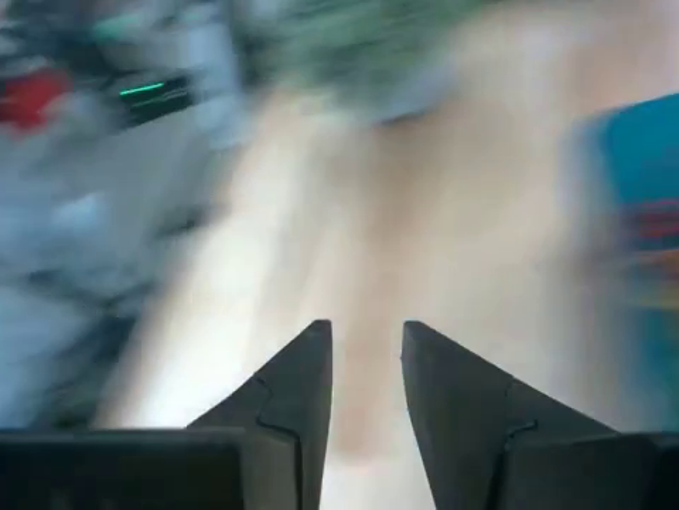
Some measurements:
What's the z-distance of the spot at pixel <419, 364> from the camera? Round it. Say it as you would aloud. nine centimetres
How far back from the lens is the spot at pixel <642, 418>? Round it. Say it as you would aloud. twenty centimetres
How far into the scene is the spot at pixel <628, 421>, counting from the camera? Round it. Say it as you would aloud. twenty centimetres
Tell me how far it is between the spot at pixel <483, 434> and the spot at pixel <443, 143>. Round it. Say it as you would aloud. thirty-one centimetres
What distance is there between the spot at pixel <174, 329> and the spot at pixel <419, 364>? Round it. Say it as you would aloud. thirty-two centimetres
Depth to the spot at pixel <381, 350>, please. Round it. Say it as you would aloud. twenty-seven centimetres
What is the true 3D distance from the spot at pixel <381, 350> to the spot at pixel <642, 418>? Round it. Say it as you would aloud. thirteen centimetres
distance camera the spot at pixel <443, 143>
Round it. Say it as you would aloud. thirty-five centimetres
